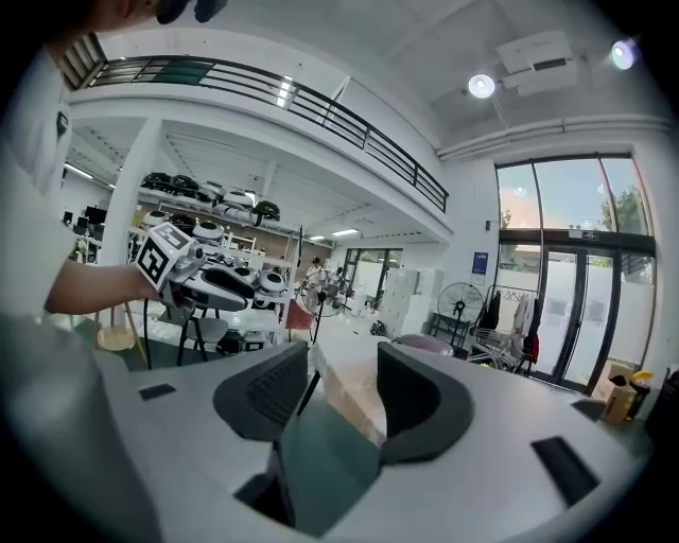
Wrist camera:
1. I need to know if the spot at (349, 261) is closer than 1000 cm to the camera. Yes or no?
Yes
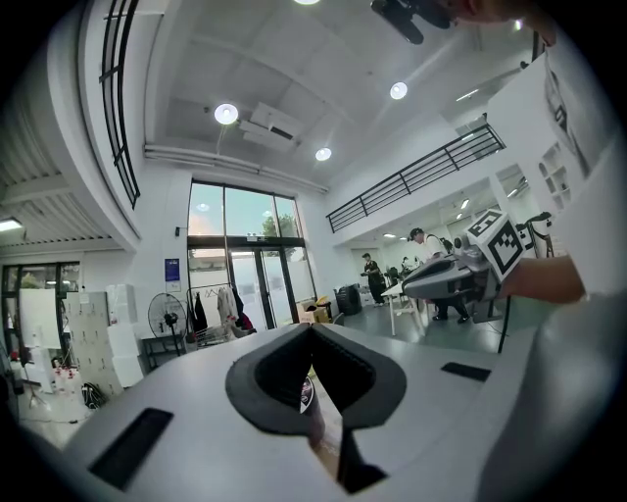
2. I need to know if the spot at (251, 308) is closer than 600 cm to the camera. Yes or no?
Yes
